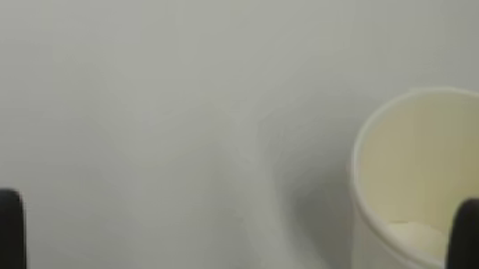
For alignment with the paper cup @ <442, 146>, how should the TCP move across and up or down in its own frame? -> The alignment correction needed for the paper cup @ <442, 146> in the end effector's frame is 0.076m right and 0.055m down.
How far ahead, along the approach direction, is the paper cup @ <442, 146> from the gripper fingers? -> 0.126m in the pointing direction.
